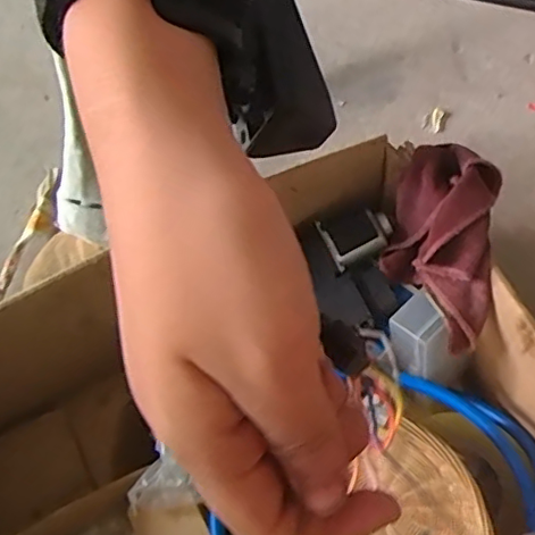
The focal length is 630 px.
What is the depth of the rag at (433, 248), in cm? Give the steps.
Opposite edges: (469, 148), (450, 349)
Physical span ≈ 16.6 cm
Apparent span = √((469 − 450)² + (349 − 148)²) = 202 px
Distance = focal length × physical span ÷ apparent span = 630 × 16.6 ÷ 202 = 51.8 cm
